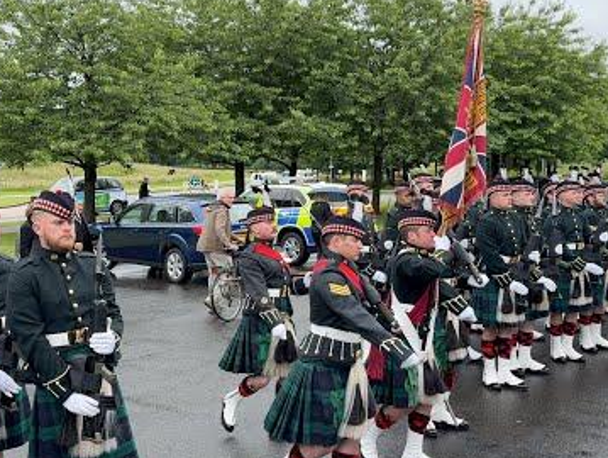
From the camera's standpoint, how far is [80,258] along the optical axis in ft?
17.2

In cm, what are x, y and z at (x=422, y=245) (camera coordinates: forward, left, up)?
(696, -93, -13)

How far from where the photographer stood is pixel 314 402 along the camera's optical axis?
572cm

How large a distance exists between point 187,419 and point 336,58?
18321 millimetres

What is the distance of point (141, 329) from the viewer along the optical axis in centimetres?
1289

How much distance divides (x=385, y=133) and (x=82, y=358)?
21355mm

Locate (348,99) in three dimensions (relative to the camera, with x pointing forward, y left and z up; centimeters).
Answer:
(2493, -124, 366)

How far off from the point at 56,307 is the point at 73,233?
49cm

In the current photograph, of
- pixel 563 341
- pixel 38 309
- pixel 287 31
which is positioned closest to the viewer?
pixel 38 309

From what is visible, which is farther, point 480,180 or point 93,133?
point 93,133

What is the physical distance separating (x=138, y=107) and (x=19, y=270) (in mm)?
15910

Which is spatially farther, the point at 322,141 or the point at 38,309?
the point at 322,141

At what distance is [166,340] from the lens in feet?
39.9

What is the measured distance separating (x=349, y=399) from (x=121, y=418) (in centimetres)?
152

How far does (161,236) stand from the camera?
1756 cm

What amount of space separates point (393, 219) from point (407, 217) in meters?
3.83

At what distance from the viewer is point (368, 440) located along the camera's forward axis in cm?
731

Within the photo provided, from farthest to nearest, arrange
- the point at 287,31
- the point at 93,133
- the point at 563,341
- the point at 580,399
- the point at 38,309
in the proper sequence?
the point at 287,31
the point at 93,133
the point at 563,341
the point at 580,399
the point at 38,309

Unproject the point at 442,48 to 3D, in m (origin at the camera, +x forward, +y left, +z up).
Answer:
(25.94, -4.06, 5.28)

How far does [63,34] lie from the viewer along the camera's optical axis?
20254mm

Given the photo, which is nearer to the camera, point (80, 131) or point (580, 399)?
point (580, 399)

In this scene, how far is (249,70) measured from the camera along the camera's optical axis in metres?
25.0

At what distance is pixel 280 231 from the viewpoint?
63.6ft
